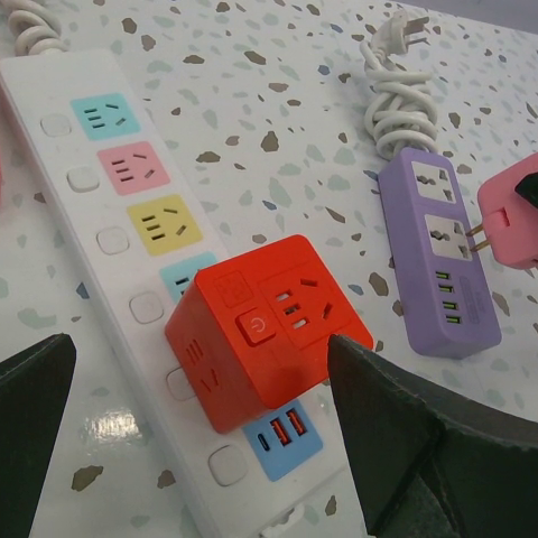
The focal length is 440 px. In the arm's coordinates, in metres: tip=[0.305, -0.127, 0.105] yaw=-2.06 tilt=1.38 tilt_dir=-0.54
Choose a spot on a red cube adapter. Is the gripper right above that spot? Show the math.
Red cube adapter: pixel (252, 324)
Where the gripper would land: (167, 393)
Offset right in the image ~ 0.021 m
Offset up in the image ~ 0.012 m
Image right, in the arm's axes = (cos(yaw), sin(yaw)) = (cos(-2.06), sin(-2.06)) = (-0.470, -0.883)
Image up, in the arm's axes = (-sin(yaw), cos(yaw)) = (0.883, -0.470)
Move = offset right * image right + offset up * image up = 0.021 * (-0.470, -0.883) + 0.012 * (0.883, -0.470) = (0.001, -0.024) m
New position = tip + move = (0.305, -0.127) + (0.001, -0.024) = (0.306, -0.151) m
Length of the move = sqrt(0.001**2 + (-0.024)**2) = 0.024 m
Lined up (within 0.02 m)? 0.024 >= 0.02, so no
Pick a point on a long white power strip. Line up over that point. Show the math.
Long white power strip: pixel (130, 215)
Where the gripper would land: (167, 393)
Offset right in the image ~ -0.027 m
Offset up in the image ~ 0.095 m
Image right, in the arm's axes = (cos(yaw), sin(yaw)) = (cos(-2.06), sin(-2.06)) = (-0.470, -0.883)
Image up, in the arm's axes = (-sin(yaw), cos(yaw)) = (0.883, -0.470)
Move = offset right * image right + offset up * image up = -0.027 * (-0.470, -0.883) + 0.095 * (0.883, -0.470) = (0.097, -0.021) m
New position = tip + move = (0.305, -0.127) + (0.097, -0.021) = (0.402, -0.148) m
Length of the move = sqrt(0.097**2 + (-0.021)**2) = 0.099 m
Lined up before the move (within 0.02 m)? 0.099 >= 0.02, so no
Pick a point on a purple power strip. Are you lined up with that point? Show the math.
Purple power strip: pixel (448, 313)
Where the gripper would land: (167, 393)
Offset right in the image ~ 0.177 m
Offset up in the image ~ 0.064 m
Image right, in the arm's axes = (cos(yaw), sin(yaw)) = (cos(-2.06), sin(-2.06)) = (-0.470, -0.883)
Image up, in the arm's axes = (-sin(yaw), cos(yaw)) = (0.883, -0.470)
Move = offset right * image right + offset up * image up = 0.177 * (-0.470, -0.883) + 0.064 * (0.883, -0.470) = (-0.027, -0.186) m
New position = tip + move = (0.305, -0.127) + (-0.027, -0.186) = (0.278, -0.313) m
Length of the move = sqrt((-0.027)**2 + (-0.186)**2) = 0.188 m
Lined up (within 0.02 m)? 0.188 >= 0.02, so no
